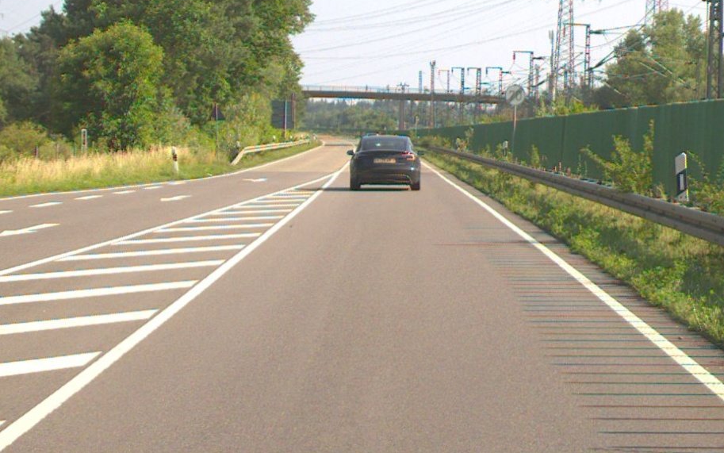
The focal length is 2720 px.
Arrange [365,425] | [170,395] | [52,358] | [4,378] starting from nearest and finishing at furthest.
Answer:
1. [365,425]
2. [170,395]
3. [4,378]
4. [52,358]

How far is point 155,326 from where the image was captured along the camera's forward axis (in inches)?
803

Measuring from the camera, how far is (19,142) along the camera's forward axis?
76.1 m

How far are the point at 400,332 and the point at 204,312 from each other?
263cm

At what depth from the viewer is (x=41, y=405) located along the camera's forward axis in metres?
15.0

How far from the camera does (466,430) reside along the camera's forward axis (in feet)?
45.6

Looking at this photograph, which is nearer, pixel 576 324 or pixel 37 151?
pixel 576 324

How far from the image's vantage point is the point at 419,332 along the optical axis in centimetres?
2041

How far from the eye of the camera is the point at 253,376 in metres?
17.1

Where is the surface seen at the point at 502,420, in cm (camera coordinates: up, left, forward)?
(-102, -74, 1433)

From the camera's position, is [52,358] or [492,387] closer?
[492,387]

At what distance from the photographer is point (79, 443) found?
13193 millimetres

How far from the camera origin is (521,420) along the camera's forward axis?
14.3 metres

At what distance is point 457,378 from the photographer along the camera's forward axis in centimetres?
1672

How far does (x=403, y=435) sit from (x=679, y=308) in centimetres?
1006

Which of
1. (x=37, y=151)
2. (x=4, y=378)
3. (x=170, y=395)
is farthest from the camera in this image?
(x=37, y=151)

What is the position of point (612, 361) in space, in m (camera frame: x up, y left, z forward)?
(-0.89, -1.66, 17.98)

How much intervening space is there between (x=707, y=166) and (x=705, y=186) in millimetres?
528

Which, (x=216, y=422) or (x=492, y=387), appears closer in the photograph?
(x=216, y=422)

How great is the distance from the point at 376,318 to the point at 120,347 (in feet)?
11.3

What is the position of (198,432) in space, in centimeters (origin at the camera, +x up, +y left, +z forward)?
(-102, 82, 1365)

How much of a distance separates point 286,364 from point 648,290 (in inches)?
348

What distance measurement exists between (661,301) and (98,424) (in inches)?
426
